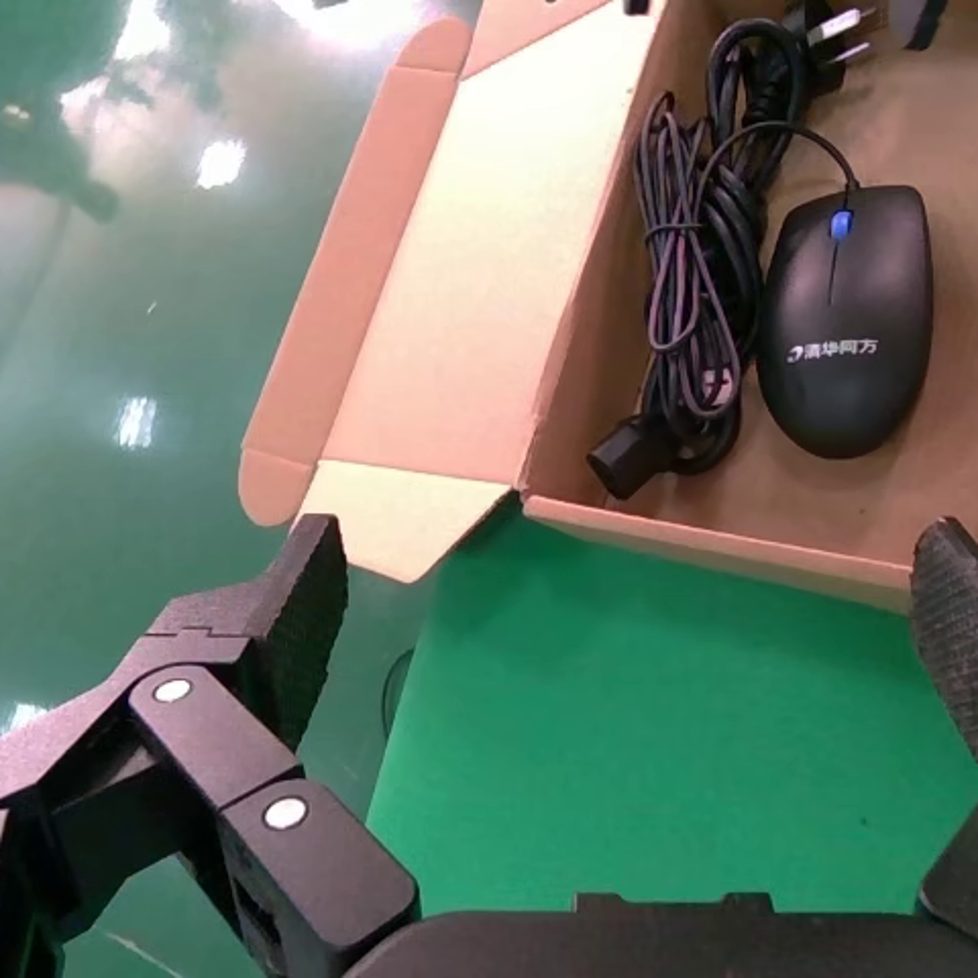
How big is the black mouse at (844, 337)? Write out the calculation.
True span ≈ 9.3 cm
Edge pixels: (844, 192), (844, 459)
Apparent span = 459 - 192 = 267 px
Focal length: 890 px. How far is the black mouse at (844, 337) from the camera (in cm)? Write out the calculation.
Depth = focal length · true span / apparent span = 890 · 9.3 / 267 = 31.0 cm
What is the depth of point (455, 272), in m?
0.42
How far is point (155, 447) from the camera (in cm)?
54.9
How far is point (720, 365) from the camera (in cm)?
31.0
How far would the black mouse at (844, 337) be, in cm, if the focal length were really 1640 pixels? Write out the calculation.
Depth = focal length · true span / apparent span = 1640 · 9.3 / 267 = 57.1 cm
